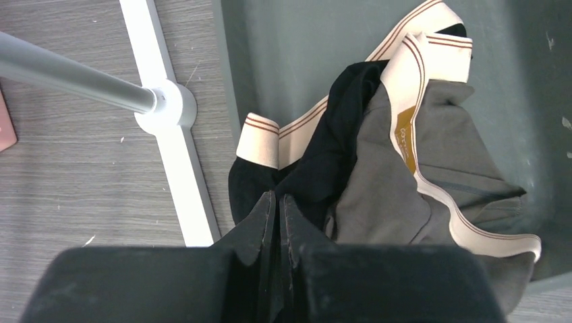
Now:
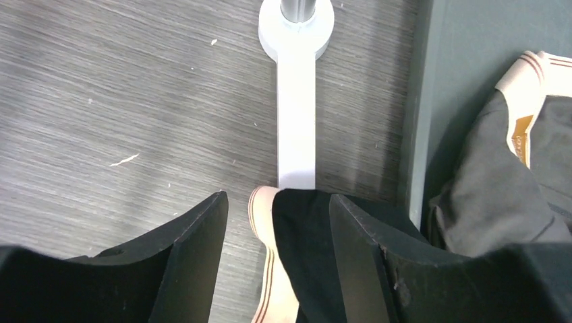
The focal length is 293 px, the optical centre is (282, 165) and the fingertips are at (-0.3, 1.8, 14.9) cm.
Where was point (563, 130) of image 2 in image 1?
[444, 112]
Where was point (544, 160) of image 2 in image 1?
[433, 142]
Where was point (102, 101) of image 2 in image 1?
[65, 204]
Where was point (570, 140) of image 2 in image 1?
[451, 118]
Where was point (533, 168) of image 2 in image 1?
[424, 153]
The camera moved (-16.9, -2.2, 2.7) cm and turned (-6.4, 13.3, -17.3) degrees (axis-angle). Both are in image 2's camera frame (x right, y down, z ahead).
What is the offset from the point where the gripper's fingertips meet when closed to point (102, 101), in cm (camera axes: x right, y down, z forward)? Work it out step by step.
In image 1: (65, 204)
Lens distortion: small
With the camera's turn undone = (65, 204) rotated by (6.4, -13.3, 17.3) degrees = (-63, 82)
Disparity in x = -63 - 102 = -165 px
Pixels from centre = -63 - 282 = -345 px
Depth = (focal length × move right - pixels from centre × move ahead) / disparity = (293 × (-16.9) - (-345) × 2.7) / (-165) = (-4951.7 - (-931.5)) / (-165) = -4020.2 / (-165) = 24.4 cm
Right of the camera = (x - centre x) × depth / focal length = (102 - 282) × 24.4 / 293 = -15.0 cm
Down from the camera = (y - centre y) × depth / focal length = (101 - 165) × 24.4 / 293 = -5.3 cm
From the fingertips = (right, down, depth) - fingertips = (-15.0, -5.3, 24.4) - (-0.3, 1.8, 14.9) = (-14.7, -7.1, 9.5) cm
Is that point where the fingertips would close? no
